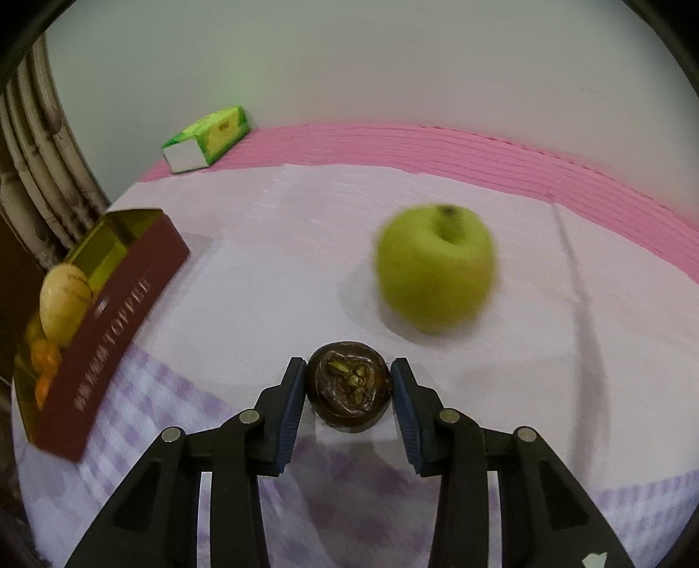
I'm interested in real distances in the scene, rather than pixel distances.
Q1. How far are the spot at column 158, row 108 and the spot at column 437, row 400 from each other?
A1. I'd say 71.0 cm.

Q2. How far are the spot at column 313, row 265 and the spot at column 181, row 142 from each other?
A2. I'd say 33.4 cm.

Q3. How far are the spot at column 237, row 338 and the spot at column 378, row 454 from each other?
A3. I'd say 10.5 cm.

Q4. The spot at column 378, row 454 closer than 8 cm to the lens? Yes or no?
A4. no

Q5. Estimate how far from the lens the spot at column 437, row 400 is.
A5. Approximately 8.3 cm.

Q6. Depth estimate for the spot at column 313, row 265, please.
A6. Close to 18.2 cm.

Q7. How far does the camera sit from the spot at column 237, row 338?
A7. It's 15.4 cm away.

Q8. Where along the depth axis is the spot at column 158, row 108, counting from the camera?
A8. Approximately 37.6 cm.

